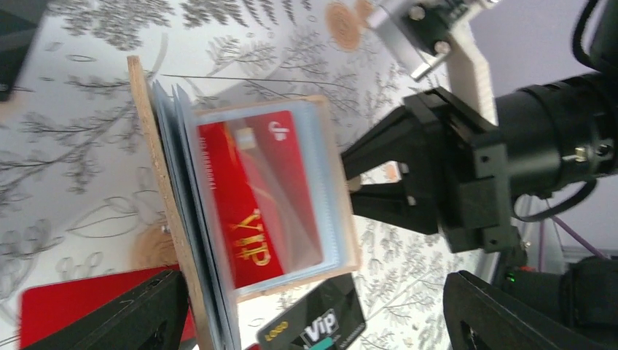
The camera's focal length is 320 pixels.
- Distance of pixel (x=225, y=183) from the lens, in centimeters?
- 14.6 centimeters
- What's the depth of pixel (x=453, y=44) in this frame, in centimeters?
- 14.3 centimeters
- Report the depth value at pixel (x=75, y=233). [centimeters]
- 12.7 centimeters
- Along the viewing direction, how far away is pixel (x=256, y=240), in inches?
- 5.9 inches
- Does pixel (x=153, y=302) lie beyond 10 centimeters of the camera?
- no
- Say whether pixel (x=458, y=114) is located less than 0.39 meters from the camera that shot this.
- yes
